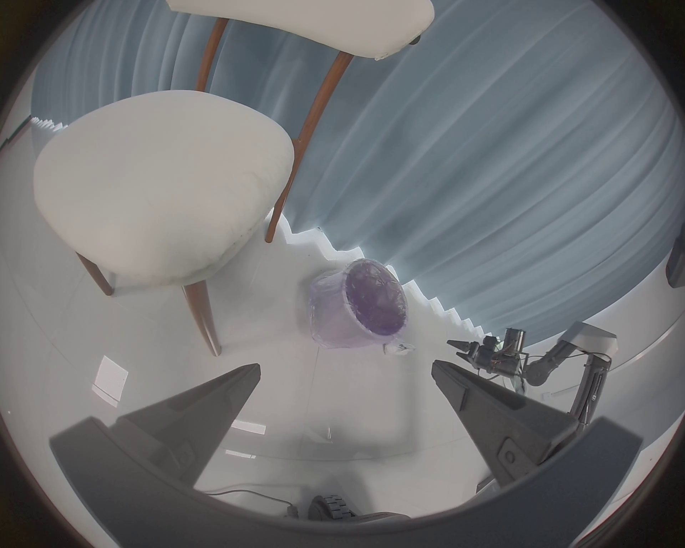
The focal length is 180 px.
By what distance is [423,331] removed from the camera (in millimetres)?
902

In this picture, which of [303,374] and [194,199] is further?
[303,374]

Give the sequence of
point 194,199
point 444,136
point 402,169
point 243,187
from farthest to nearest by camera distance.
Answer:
point 402,169 > point 444,136 > point 243,187 > point 194,199

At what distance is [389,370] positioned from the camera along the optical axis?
0.69 meters

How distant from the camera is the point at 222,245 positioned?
13.0 cm

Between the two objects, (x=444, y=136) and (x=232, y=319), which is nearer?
(x=444, y=136)

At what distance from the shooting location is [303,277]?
73.1cm

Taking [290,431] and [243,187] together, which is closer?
[243,187]

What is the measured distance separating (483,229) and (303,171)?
0.70 m

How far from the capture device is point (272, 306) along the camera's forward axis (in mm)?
608

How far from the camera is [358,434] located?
499 mm

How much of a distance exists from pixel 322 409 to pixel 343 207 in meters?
0.73

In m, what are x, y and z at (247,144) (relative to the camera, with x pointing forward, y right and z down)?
(0.193, -0.122, -0.169)

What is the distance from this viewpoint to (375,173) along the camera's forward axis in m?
0.57

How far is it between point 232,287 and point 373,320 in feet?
1.57

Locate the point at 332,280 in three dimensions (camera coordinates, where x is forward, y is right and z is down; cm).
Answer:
(50.2, -2.6, 1.3)

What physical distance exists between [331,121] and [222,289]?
621 millimetres

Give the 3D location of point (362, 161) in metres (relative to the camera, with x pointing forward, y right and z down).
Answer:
(0.559, 0.069, -0.382)

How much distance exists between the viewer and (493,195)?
0.54 m

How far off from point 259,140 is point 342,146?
32.3 cm

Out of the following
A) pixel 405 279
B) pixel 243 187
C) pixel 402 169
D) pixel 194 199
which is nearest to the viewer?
pixel 194 199

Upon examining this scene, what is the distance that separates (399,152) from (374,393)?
2.686ft

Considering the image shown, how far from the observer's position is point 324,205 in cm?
70.1
